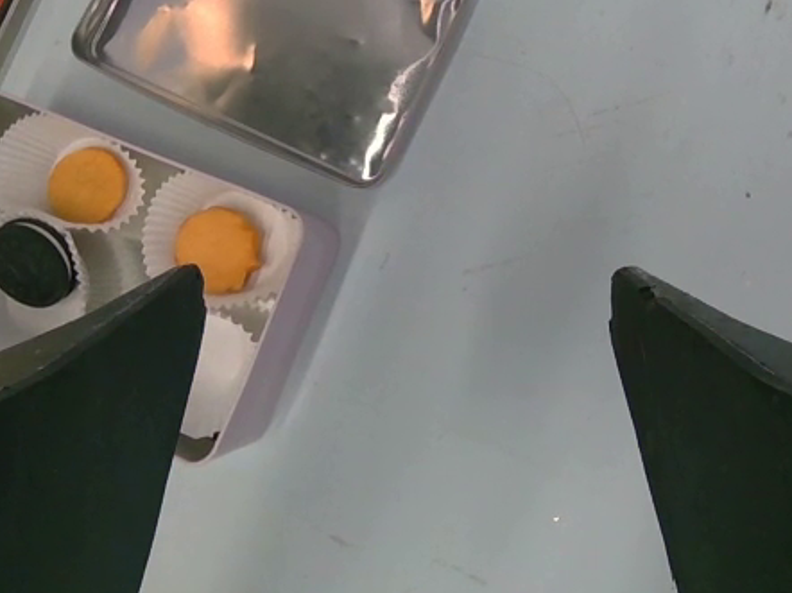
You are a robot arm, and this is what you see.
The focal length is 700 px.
On the horizontal interval spanning the centers of the black cookie and the lid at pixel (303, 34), which end, left or right, is the lid at? right
When passing the lid over to the black cookie, does the object travel leftward in the photo? yes
If you swept your eyes up from the bottom edge of the picture, which of the black cookie or the lid would you come to first? the black cookie
Looking from the bottom of the picture upward, is the black cookie seen earlier than the lid? yes
